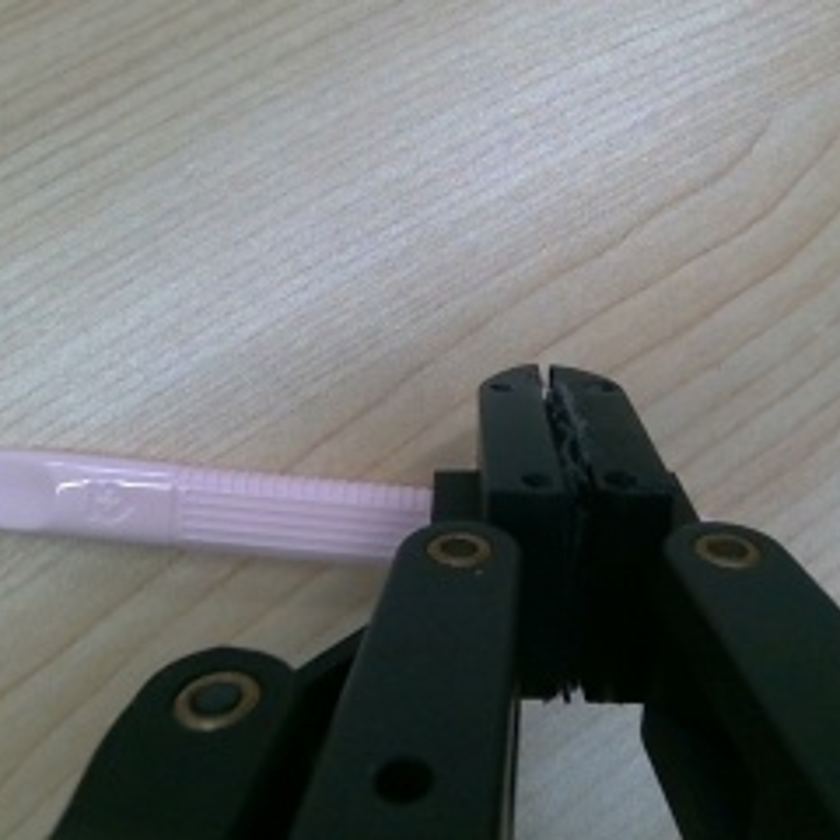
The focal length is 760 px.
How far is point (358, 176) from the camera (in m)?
0.120
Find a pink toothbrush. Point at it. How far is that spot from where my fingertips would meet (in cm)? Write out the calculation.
Where the fingertips would meet: pixel (537, 433), depth ≈ 11.2 cm
Pink toothbrush: pixel (96, 509), depth ≈ 11.4 cm
Ahead = object depth - fingertip depth = 11.4 - 11.2 = 0.2 cm
Right of the fingertips ≈ -6.6 cm
Down from the fingertips ≈ 1.1 cm
Distance = √(ahead² + right² + down²) = √(0.2² + (-6.6)² + 1.1²) = 6.7 cm
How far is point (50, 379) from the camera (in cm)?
11.4
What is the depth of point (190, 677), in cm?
6.1
